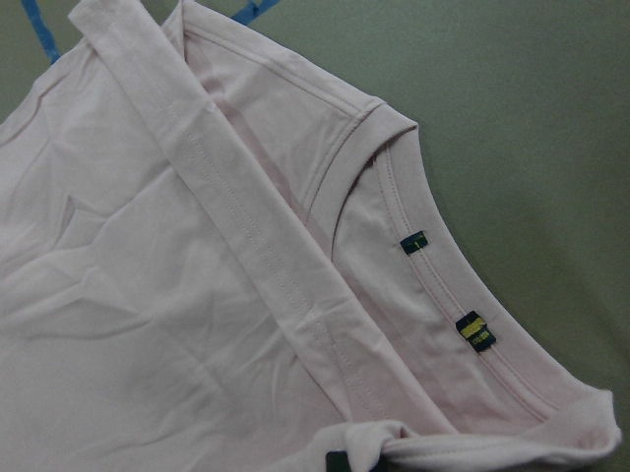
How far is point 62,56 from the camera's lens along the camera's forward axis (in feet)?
0.953

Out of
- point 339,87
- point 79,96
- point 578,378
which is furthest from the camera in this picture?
point 79,96

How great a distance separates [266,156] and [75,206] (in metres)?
0.128

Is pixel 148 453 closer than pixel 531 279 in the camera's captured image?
No

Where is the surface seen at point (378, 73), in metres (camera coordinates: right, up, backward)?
(0.032, 0.084, -0.237)

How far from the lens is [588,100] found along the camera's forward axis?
8.28 inches

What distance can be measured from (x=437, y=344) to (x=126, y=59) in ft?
0.796

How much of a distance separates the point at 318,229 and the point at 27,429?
22.5cm

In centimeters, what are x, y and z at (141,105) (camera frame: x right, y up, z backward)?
(-10.4, 7.7, -27.1)

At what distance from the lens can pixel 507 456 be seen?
17.2cm

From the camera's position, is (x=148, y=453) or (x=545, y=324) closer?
(x=545, y=324)

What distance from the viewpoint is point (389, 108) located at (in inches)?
9.20

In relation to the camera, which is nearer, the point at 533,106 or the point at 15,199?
the point at 533,106

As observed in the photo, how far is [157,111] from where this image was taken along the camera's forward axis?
10.54 inches

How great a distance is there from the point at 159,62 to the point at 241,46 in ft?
0.173

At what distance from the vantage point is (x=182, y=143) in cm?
26.2

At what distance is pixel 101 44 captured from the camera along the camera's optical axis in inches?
11.11

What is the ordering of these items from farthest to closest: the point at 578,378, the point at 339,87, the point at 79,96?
the point at 79,96, the point at 339,87, the point at 578,378

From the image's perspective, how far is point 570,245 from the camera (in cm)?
20.9

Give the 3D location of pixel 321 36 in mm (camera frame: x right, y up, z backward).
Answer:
(3, 107, -245)

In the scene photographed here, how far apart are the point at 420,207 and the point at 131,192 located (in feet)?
0.548

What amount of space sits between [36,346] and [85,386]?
4.4 cm

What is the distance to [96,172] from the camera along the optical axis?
0.277m
